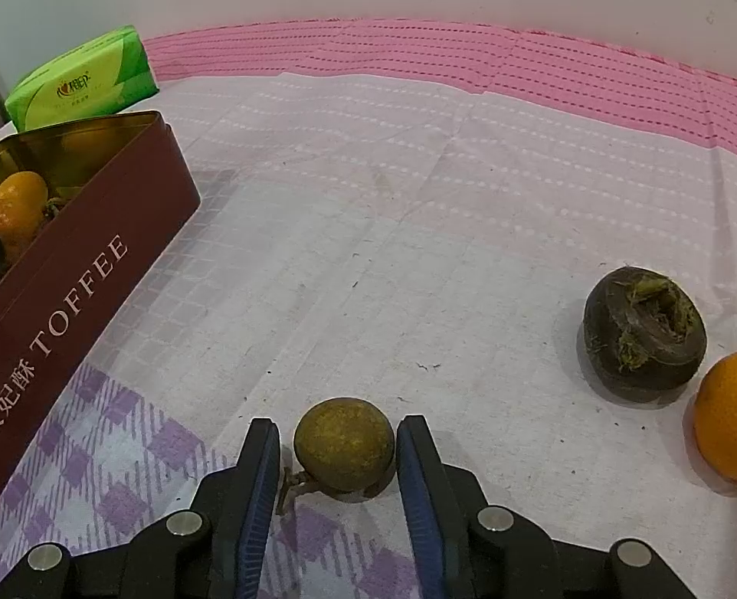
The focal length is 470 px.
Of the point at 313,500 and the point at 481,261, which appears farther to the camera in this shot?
the point at 481,261

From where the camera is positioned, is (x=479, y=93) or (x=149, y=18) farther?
(x=149, y=18)

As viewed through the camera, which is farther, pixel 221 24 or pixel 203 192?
pixel 221 24

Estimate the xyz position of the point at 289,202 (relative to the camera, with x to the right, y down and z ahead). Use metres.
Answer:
(-0.038, -0.048, 0.229)

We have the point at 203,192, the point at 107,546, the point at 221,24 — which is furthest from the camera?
the point at 221,24

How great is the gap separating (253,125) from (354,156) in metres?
0.092

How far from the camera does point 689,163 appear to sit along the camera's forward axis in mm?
216

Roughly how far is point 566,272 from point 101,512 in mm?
193

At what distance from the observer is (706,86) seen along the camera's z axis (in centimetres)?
29.0

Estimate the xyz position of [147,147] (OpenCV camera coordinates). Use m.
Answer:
(-0.102, -0.072, 0.196)

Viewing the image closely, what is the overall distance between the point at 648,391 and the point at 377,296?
0.103 m

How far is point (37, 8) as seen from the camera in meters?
0.618

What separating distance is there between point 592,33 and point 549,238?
31.7 centimetres

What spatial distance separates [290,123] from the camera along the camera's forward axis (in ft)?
0.944

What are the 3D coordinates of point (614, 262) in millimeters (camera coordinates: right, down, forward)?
(101, -16, 176)

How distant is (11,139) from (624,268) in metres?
0.385

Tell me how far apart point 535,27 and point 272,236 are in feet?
1.186

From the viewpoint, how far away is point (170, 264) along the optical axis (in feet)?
0.689

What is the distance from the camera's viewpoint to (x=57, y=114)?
0.345 meters

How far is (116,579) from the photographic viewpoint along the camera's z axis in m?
0.061

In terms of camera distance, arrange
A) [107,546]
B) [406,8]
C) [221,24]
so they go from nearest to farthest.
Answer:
[107,546], [406,8], [221,24]

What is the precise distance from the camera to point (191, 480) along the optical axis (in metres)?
0.137

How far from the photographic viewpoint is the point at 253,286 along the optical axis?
192mm
